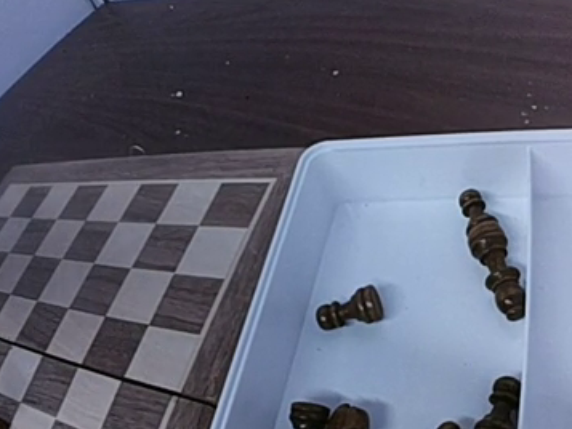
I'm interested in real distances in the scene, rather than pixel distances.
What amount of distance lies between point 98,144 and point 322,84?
19.5 centimetres

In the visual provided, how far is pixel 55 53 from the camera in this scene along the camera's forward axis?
2.165 ft

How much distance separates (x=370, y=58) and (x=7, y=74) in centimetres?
54.8

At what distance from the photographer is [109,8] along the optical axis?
696 millimetres

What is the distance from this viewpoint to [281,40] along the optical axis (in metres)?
0.435

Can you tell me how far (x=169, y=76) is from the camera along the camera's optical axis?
46.7 centimetres

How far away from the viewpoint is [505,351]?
0.643 ft

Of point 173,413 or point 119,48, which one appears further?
point 119,48

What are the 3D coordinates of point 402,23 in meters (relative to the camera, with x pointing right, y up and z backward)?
(0.086, 0.146, -0.389)

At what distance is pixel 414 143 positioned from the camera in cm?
24.0

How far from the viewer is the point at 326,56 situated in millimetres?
392

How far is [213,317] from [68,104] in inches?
14.88

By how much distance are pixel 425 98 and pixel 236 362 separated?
20.4 centimetres

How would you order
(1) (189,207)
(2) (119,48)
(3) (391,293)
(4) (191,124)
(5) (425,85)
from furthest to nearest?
(2) (119,48), (4) (191,124), (5) (425,85), (1) (189,207), (3) (391,293)

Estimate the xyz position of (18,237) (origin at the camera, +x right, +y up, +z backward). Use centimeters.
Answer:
(-18.5, -1.4, -34.6)

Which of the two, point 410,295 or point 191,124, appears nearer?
point 410,295

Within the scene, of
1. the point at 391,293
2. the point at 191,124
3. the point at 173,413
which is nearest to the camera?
the point at 173,413

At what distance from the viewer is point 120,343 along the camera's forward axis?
0.246 m

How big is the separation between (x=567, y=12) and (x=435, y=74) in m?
0.116

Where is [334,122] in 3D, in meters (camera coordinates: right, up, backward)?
(0.030, 0.057, -0.335)

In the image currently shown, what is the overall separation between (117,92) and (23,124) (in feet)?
0.451

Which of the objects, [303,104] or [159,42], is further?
[159,42]

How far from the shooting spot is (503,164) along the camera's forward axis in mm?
230
